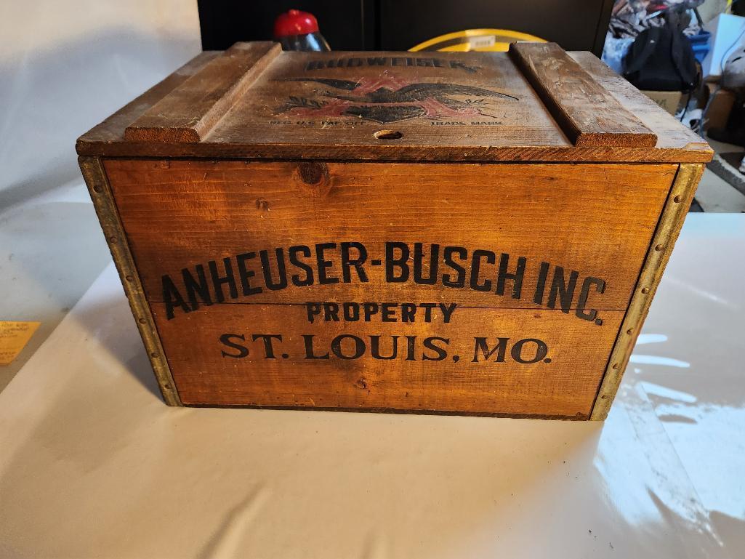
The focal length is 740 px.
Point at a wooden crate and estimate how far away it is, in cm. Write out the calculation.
Location: (390, 226)
Edge pixels: (105, 226), (677, 230)
Span in the image = √((677 − 105)² + (230 − 226)²) = 572 px
Physical span ≈ 44.8 cm
Distance from the camera = focal length × physical span ÷ span in the image = 740 × 44.8 ÷ 572 = 58.0 cm
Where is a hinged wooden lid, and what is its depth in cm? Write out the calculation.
Location: (395, 110)
Edge pixels: (95, 127), (708, 150)
Span in the image = √((708 − 95)² + (150 − 127)²) = 613 px
Physical span ≈ 48.5 cm
Distance from the camera = focal length × physical span ÷ span in the image = 740 × 48.5 ÷ 613 = 58.5 cm
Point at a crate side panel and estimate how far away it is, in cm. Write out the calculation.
Location: (401, 218)
Edge pixels: (124, 223), (652, 232)
Span in the image = √((652 − 124)² + (232 − 223)²) = 528 px
Physical span ≈ 39.5 cm
Distance from the camera = focal length × physical span ÷ span in the image = 740 × 39.5 ÷ 528 = 55.4 cm
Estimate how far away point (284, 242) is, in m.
0.570
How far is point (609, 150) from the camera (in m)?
0.520
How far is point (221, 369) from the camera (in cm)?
65.0
